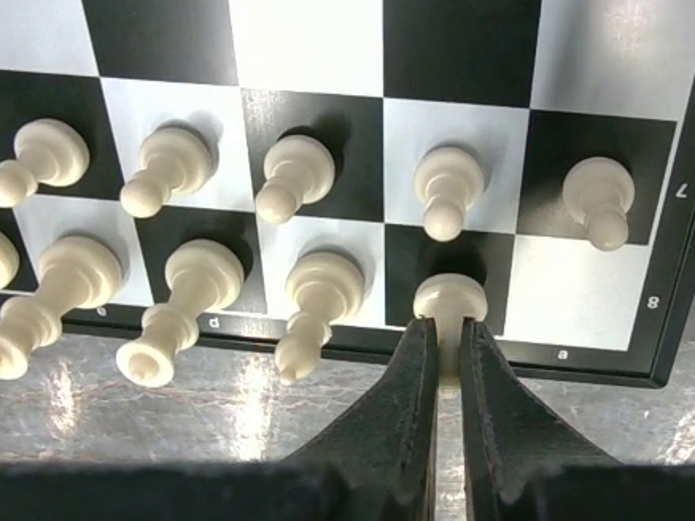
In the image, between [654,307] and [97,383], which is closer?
[654,307]

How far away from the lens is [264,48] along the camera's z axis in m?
0.148

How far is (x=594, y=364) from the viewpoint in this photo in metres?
0.177

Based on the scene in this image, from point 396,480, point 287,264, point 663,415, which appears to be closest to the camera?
point 396,480

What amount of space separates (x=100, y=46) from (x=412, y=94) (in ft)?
0.222

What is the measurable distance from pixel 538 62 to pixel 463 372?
6.7cm

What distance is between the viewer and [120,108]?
0.539ft

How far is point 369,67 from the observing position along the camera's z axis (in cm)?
14.5

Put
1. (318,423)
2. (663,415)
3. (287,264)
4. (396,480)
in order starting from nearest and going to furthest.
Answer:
(396,480), (287,264), (663,415), (318,423)

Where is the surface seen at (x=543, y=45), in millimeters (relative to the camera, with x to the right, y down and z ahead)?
(40, -44, 134)

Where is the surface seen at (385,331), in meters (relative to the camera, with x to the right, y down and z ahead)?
(0.011, 0.019, 0.185)

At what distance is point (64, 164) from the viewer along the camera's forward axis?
0.551 feet

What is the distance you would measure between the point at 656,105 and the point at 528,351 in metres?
0.073

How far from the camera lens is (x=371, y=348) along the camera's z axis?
0.623ft

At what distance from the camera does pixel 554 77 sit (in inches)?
5.40

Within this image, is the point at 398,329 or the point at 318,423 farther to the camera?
the point at 318,423

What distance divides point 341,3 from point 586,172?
0.204 ft

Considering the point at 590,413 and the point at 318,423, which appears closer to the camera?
the point at 590,413

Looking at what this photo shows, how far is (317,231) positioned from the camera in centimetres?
17.1

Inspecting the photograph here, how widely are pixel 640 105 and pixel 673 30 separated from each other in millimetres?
16

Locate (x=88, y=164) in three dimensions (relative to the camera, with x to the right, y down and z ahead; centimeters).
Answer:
(-6.0, -2.3, 17.4)

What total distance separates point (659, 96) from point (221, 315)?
0.124 m

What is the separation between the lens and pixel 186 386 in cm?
23.8
